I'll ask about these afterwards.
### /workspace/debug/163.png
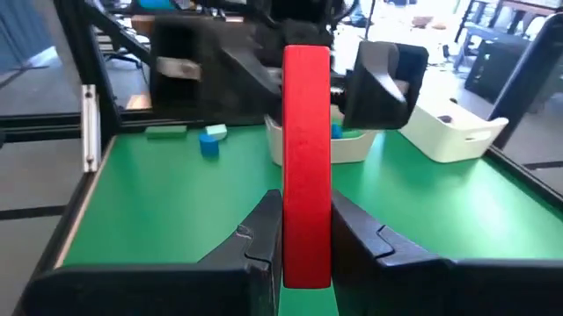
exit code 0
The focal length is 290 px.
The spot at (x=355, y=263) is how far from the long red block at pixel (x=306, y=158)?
~34 mm
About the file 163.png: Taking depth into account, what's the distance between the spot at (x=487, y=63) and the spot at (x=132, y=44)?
~3319 mm
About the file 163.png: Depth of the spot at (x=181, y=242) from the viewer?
~373 mm
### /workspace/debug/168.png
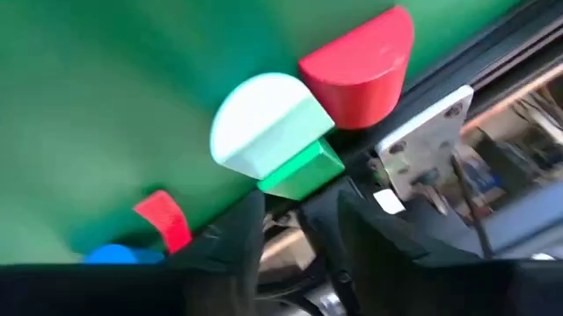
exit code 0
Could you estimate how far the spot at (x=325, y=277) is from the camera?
~165 mm
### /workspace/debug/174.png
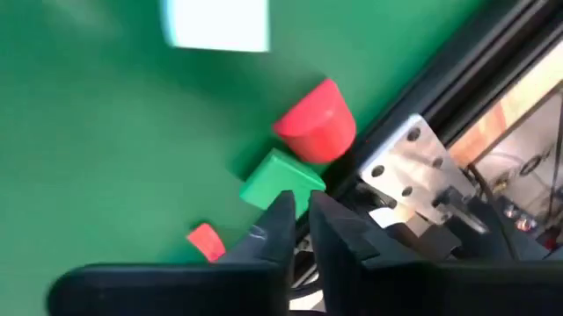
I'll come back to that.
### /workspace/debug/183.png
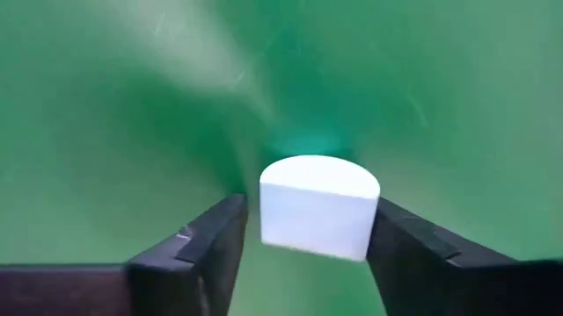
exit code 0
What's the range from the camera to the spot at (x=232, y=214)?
~83 mm
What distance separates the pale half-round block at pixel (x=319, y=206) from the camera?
~87 mm
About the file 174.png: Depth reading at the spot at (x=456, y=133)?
~229 mm
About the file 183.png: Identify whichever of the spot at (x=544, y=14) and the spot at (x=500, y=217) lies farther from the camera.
the spot at (x=500, y=217)
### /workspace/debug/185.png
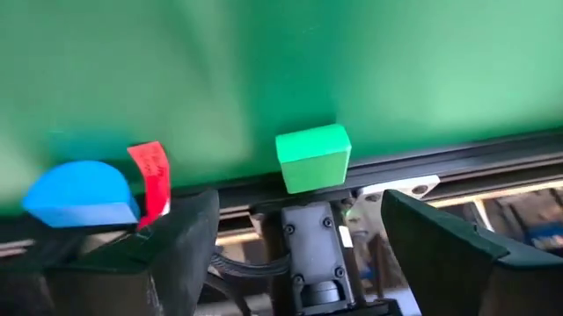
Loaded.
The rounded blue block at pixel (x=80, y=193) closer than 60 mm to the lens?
no
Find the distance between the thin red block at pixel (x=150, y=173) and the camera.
~144 mm
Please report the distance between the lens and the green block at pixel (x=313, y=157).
~138 mm
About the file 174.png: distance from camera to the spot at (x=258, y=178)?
~161 mm
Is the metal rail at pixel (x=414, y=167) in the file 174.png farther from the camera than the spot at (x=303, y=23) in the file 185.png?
yes
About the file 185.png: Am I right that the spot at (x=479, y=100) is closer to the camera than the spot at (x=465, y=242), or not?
no
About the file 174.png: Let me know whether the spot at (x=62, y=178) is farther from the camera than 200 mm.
no
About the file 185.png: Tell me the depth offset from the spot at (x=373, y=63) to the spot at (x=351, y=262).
~34 mm
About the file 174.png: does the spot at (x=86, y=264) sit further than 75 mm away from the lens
yes
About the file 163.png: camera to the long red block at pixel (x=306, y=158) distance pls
~91 mm
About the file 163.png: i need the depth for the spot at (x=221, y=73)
~161 mm
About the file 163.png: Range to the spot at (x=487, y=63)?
~2777 mm
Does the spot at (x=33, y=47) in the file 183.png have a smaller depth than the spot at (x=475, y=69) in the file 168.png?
yes
